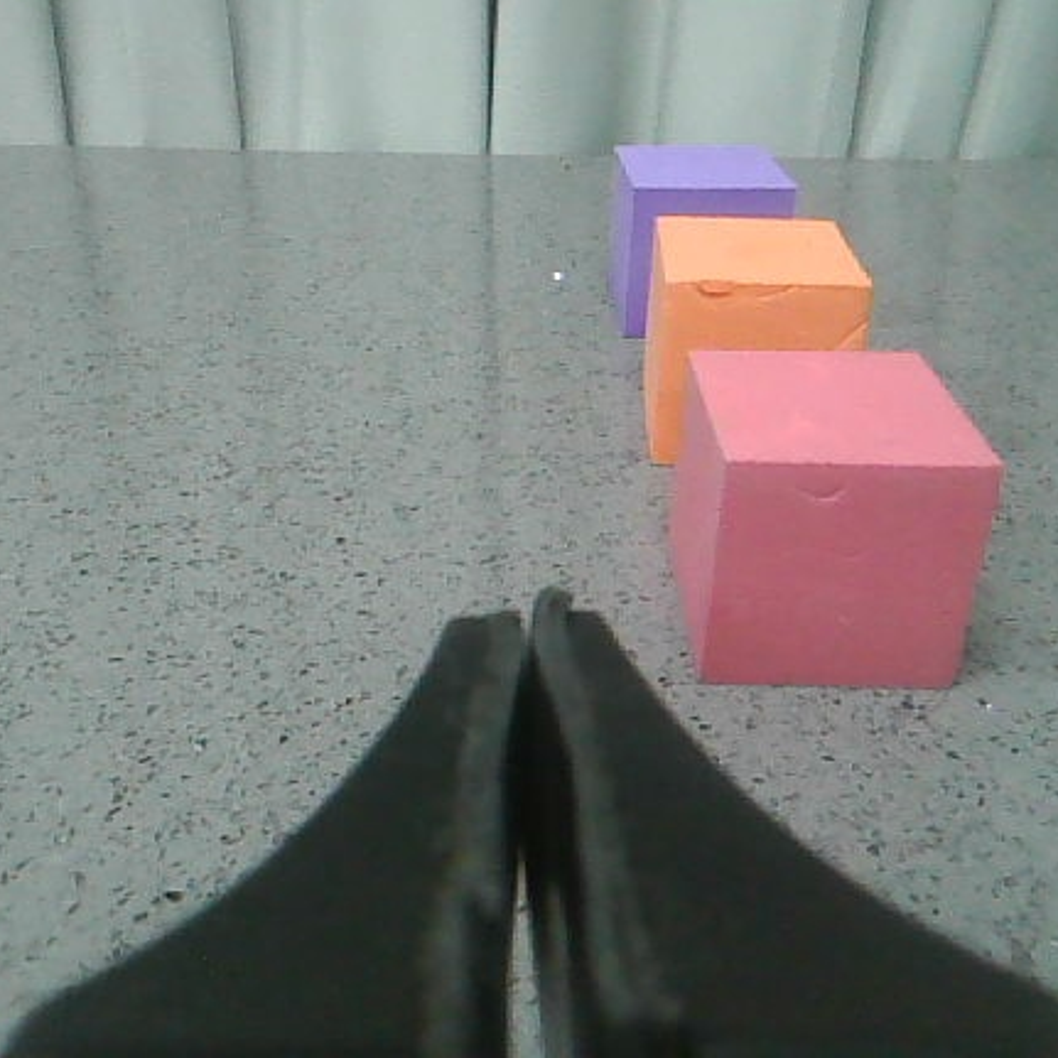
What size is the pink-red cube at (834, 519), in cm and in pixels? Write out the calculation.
Real size: about 8.2 cm
Endpoints: (831, 682), (839, 351)
Size in pixels = sqrt((839 - 831)^2 + (682 - 351)^2) = 331 px
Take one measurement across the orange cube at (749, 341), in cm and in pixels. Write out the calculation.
Real size: about 6.3 cm
Endpoints: (649, 339), (865, 344)
Size in pixels = sqrt((865 - 649)^2 + (344 - 339)^2) = 216 px
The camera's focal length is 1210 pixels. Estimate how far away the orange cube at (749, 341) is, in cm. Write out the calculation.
Distance from the camera = focal length * real size / size in pixels = 1210 * 6.3 / 216 = 35.3 cm
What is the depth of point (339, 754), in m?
0.26
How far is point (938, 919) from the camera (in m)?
0.23
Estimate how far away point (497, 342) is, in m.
0.46
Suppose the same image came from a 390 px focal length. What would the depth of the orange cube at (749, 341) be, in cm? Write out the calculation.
Distance from the camera = focal length * real size / size in pixels = 390 * 6.3 / 216 = 11.4 cm
